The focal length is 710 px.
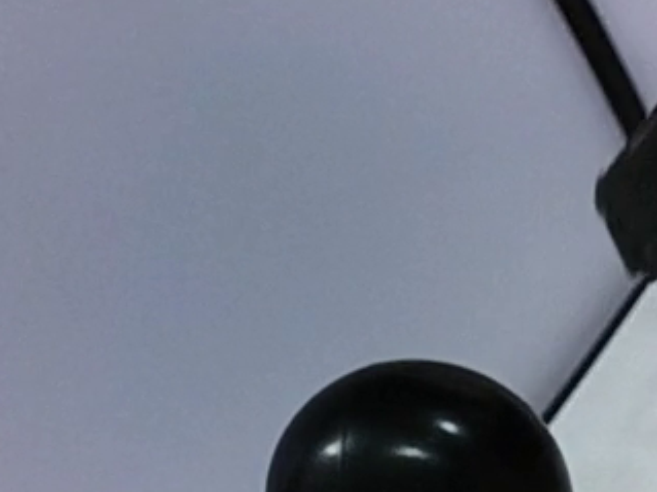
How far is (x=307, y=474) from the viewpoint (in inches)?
3.25

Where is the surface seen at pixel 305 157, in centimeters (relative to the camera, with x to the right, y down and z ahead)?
(-2.0, -7.6, 60.3)

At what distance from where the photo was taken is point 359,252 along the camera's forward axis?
0.62m

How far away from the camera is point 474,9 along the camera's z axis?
0.70 m

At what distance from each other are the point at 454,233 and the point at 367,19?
0.22 metres

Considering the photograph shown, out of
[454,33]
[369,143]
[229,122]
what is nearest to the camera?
[229,122]

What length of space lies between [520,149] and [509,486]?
682 mm

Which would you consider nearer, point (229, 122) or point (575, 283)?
point (229, 122)

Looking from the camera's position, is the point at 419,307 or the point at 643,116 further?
the point at 643,116

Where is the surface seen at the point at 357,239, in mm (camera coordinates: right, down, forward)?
(25, -5, 624)

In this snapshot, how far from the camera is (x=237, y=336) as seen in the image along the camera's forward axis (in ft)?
1.86

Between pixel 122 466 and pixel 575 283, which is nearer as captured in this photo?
pixel 122 466

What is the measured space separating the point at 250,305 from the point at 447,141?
0.26m

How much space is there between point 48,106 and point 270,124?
7.29 inches

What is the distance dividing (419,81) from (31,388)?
0.44 meters

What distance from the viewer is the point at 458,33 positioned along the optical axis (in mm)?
687

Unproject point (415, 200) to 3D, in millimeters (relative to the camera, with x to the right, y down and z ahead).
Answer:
(80, -42, 655)

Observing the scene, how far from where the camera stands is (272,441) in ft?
1.89

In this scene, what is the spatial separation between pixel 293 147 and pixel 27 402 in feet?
0.98

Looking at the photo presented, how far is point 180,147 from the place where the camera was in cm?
55.0

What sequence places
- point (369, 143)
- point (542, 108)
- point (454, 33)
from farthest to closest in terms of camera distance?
point (542, 108), point (454, 33), point (369, 143)

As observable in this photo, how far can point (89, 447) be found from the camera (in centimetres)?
50.8

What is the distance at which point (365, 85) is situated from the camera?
2.074 feet
